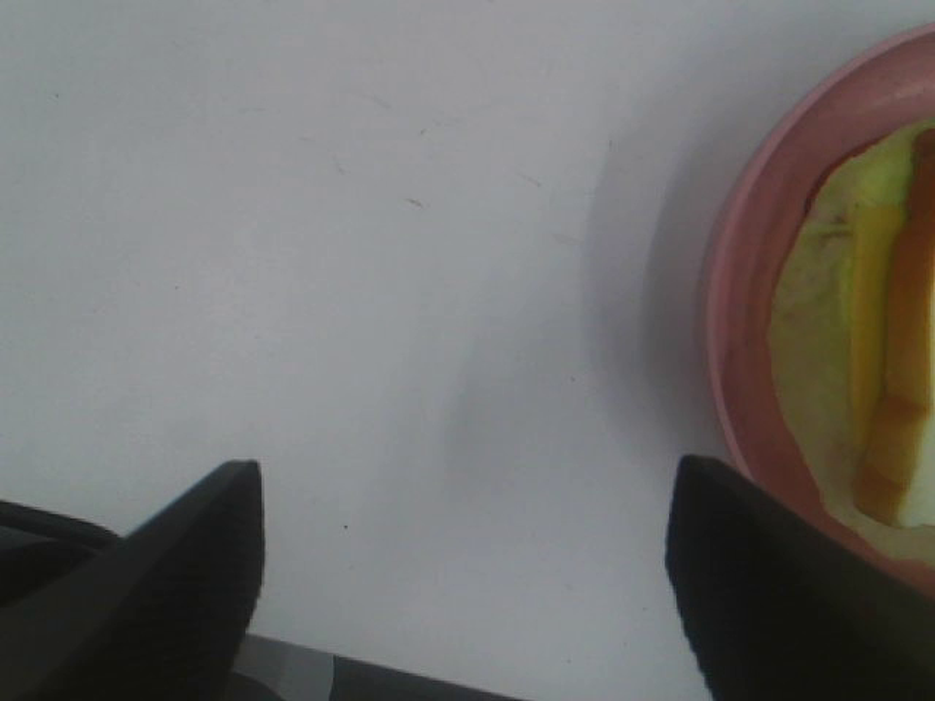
**Question:** The sandwich at (x=855, y=364) sideways from the fingers: how far?
**Answer:** Right 12.7 cm

**Question:** Work out how far the gripper fingertips are from the salmon-pink plate at (x=745, y=291).
**Answer:** 17.8 cm

**Question:** The sandwich at (x=855, y=364) — how far ahead of the fingertips along the approach axis?
**Answer:** 11.3 cm

